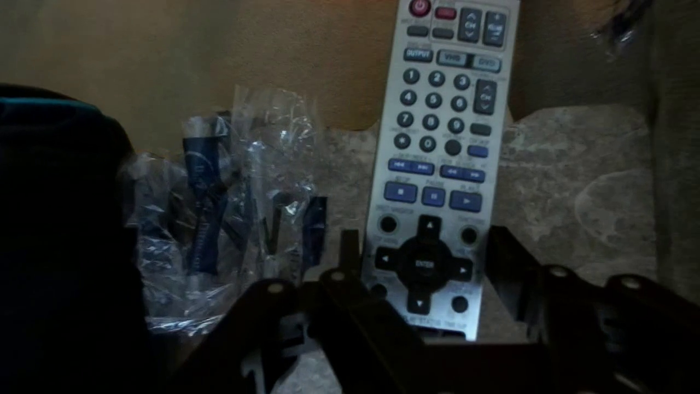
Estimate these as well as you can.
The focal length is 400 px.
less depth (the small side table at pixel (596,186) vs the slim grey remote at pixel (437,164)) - the slim grey remote
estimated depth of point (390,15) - 38.3 inches
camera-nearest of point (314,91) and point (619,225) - point (619,225)
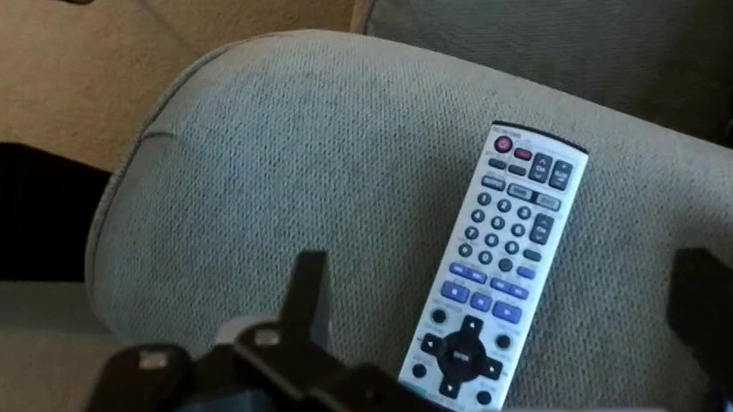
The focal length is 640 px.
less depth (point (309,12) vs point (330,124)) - point (330,124)
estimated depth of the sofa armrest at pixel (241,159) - 14.5 inches
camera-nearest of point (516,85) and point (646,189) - point (646,189)
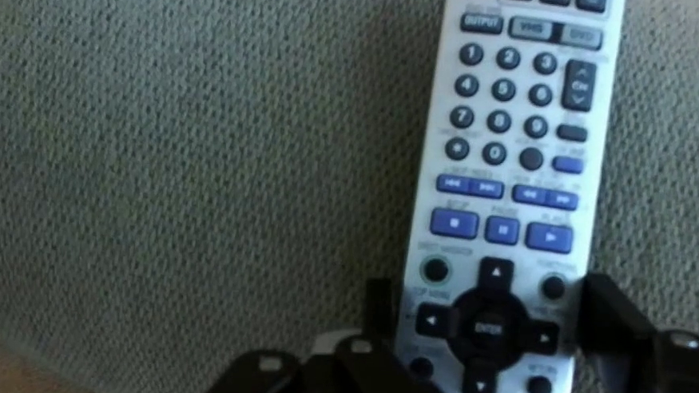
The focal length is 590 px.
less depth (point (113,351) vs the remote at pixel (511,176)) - the remote at pixel (511,176)
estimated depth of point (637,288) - 6.9 inches
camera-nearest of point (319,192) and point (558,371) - point (558,371)
